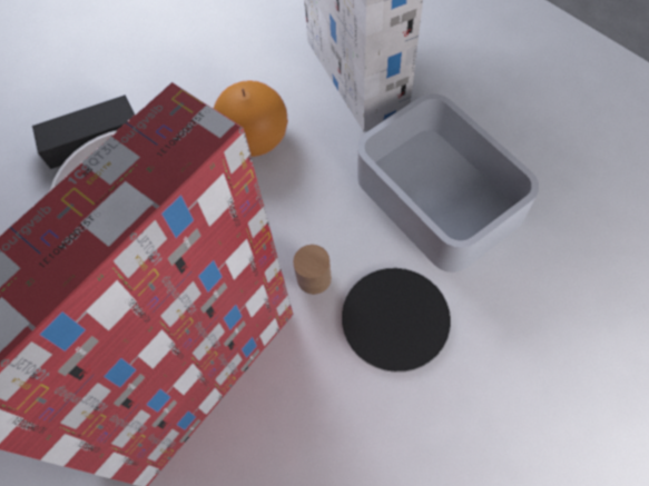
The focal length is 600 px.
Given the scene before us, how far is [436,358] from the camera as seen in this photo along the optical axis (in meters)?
0.560

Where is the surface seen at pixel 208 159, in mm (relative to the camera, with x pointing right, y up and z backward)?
(-60, 43, -311)

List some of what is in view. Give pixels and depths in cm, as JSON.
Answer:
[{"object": "box", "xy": [124, 299], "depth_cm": 32.0}, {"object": "bin", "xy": [444, 181], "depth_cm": 64.0}, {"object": "cylinder", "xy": [312, 269], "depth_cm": 55.9}, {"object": "coaster", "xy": [395, 319], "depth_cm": 57.4}]

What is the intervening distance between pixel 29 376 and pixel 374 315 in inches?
13.56

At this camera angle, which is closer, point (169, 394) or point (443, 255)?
point (169, 394)

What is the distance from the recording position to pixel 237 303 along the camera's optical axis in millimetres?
452

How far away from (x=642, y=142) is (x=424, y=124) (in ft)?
0.771

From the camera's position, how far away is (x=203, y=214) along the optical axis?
13.25 inches

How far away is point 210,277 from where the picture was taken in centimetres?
39.0

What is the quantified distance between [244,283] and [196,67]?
393mm

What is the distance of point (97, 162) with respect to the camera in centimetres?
31.3

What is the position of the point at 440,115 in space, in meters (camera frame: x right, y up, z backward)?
(0.123, 0.136, -0.640)

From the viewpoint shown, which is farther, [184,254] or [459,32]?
[459,32]

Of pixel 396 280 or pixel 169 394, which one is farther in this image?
pixel 396 280

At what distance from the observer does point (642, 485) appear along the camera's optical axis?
0.505 m

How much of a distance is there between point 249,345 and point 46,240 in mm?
263

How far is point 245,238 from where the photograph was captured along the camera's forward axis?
399 mm

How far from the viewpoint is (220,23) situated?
76.3 cm
